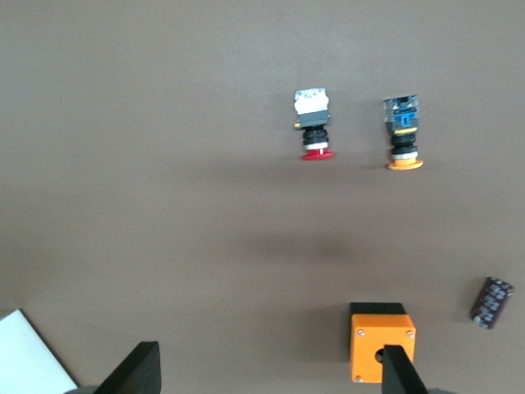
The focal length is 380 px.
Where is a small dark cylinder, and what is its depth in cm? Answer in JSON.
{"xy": [492, 303], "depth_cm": 48.1}
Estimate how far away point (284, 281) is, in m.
0.503
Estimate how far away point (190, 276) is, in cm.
50.4
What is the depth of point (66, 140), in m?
0.460
